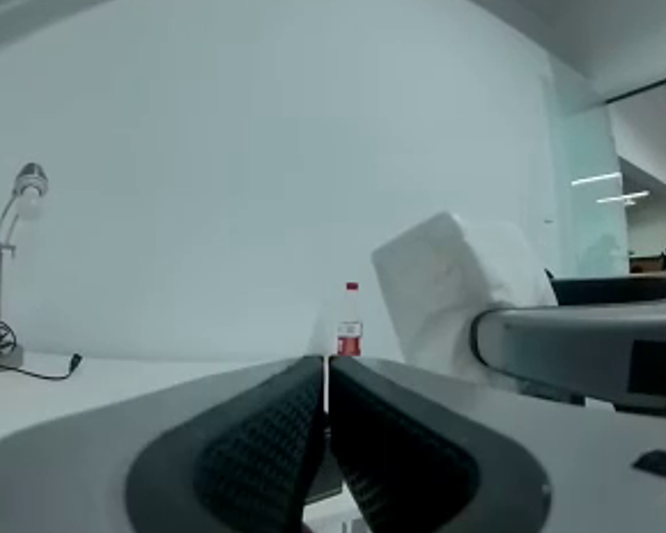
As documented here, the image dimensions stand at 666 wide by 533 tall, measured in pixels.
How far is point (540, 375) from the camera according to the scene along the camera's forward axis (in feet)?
0.406

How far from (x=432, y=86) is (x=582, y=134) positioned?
4.160ft

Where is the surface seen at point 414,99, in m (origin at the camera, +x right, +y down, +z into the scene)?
(0.313, -0.614, 1.177)

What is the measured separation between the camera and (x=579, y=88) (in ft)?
5.878

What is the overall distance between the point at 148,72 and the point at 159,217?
40.8cm

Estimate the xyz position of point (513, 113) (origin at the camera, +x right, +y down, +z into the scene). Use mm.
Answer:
(887, -706, 1460)

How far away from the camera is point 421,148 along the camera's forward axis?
1.191 m

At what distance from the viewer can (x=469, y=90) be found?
131.8 centimetres

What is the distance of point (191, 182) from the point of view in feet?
2.786

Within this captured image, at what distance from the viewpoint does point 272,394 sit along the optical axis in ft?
0.299

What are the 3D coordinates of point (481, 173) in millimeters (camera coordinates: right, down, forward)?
(619, -368, 1339)

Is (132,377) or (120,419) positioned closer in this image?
(120,419)

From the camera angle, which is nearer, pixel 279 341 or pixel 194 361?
pixel 194 361

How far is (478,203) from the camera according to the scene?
133.0cm

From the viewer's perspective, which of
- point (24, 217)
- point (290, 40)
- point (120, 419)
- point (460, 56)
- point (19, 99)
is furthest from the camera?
point (460, 56)

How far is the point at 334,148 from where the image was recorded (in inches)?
40.59

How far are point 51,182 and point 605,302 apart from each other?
3.347 ft

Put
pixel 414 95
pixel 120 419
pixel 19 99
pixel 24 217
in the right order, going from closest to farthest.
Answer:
pixel 120 419 < pixel 24 217 < pixel 19 99 < pixel 414 95

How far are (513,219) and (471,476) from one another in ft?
5.242

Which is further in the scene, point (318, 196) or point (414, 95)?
point (414, 95)

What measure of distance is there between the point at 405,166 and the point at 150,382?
3.247 ft

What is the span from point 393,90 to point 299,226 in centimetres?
62.4

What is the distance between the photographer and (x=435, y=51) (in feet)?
4.037
